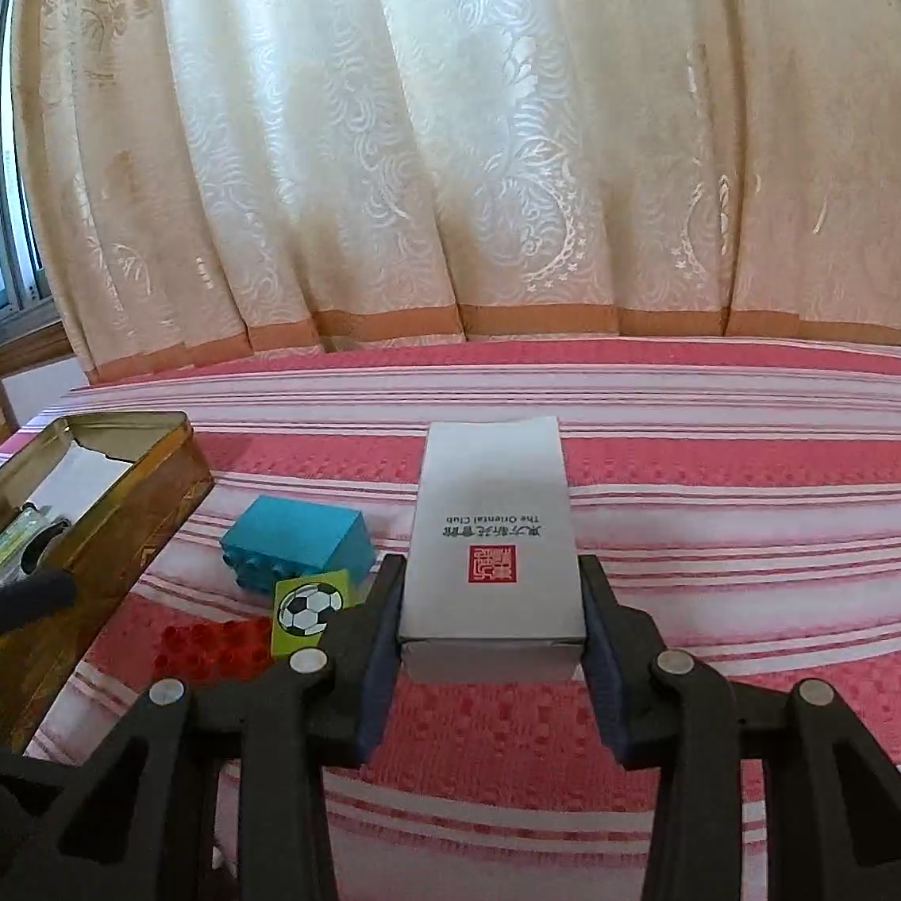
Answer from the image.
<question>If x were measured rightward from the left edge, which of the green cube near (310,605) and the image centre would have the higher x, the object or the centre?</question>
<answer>the centre</answer>
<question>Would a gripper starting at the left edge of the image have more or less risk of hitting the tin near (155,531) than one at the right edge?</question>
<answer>more</answer>
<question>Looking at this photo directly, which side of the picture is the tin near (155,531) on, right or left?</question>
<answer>left</answer>
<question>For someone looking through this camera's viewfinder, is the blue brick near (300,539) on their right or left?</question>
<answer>left</answer>
